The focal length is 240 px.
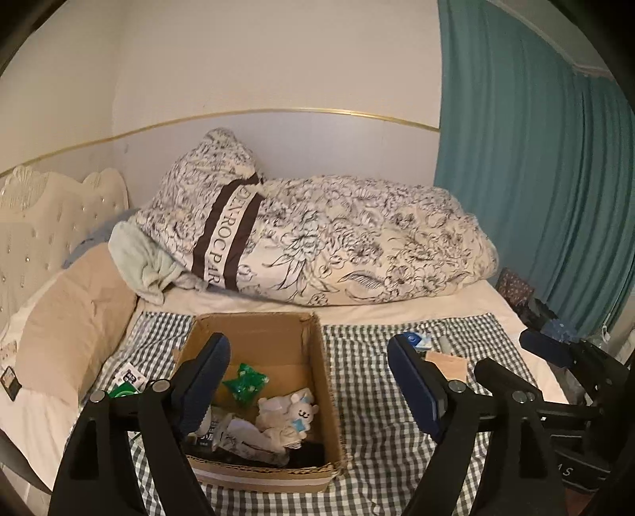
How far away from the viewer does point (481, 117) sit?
3.203ft

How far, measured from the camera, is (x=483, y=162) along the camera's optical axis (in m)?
1.134

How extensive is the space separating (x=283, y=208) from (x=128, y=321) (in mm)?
580

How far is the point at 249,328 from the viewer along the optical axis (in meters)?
0.434

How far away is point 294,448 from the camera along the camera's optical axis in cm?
28.8

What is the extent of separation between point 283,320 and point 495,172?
1628 millimetres

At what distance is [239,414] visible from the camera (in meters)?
0.388

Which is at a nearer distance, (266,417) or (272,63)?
(266,417)

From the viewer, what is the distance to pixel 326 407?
1.026 feet

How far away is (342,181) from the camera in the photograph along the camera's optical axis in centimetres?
86.1

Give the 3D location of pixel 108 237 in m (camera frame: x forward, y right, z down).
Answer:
(0.895, -0.971, -0.168)

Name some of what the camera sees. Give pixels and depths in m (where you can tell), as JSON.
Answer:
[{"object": "wooden block", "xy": [446, 365], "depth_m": 0.437}, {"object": "padded headboard", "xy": [47, 222]}, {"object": "floral duvet", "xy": [337, 238], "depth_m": 0.670}, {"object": "teal curtain", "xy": [535, 178]}, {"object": "open cardboard box", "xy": [317, 357]}, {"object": "blue-white packet", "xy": [416, 341]}]

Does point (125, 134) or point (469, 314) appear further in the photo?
point (125, 134)

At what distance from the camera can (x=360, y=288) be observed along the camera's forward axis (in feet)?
2.125

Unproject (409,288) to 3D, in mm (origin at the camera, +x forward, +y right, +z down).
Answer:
(668, 294, 47)

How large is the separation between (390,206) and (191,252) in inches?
26.93

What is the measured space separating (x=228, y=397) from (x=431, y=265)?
0.655 meters

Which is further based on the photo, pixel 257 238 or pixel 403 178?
pixel 403 178
